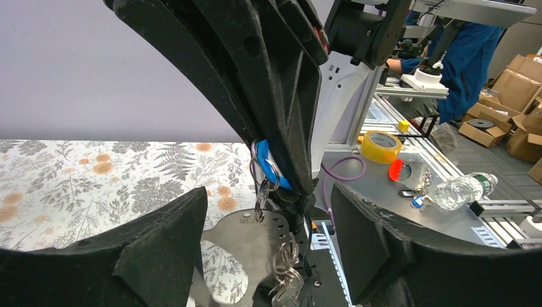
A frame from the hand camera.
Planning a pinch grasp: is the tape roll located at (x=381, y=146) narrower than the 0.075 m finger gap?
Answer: No.
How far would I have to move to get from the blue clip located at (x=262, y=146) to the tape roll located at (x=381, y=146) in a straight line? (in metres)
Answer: 0.694 m.
